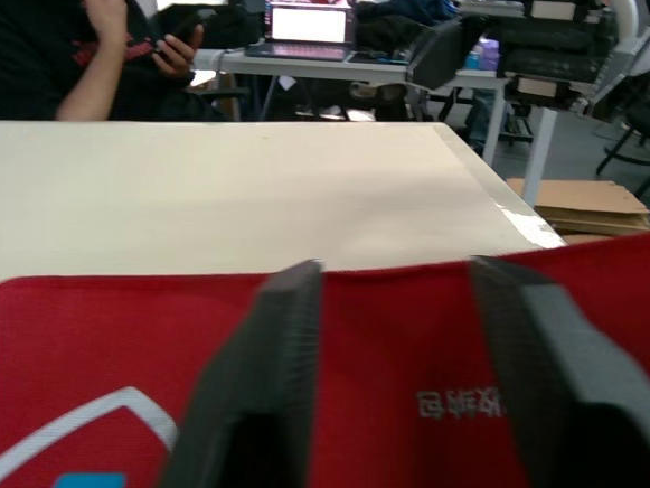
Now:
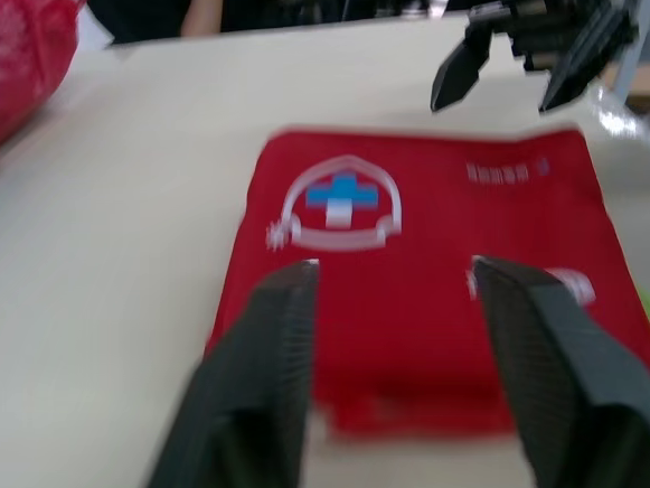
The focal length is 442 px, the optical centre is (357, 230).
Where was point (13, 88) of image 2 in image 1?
out of view
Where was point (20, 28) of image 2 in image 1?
out of view
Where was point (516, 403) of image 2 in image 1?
on the gripper
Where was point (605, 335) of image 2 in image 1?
on the gripper
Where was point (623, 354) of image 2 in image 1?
on the gripper
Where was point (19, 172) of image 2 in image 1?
out of view
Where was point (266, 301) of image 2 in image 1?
on the gripper
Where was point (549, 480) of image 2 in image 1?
on the gripper
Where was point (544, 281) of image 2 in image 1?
on the gripper
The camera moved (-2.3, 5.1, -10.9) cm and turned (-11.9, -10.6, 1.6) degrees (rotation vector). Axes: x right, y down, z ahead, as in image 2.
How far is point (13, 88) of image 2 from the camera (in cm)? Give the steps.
Match in image 1: out of view, so can't triangulate
Estimated depth ≈ 40.6 cm
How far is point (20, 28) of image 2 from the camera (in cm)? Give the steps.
Match in image 1: out of view, so can't triangulate
Estimated depth ≈ 41.9 cm
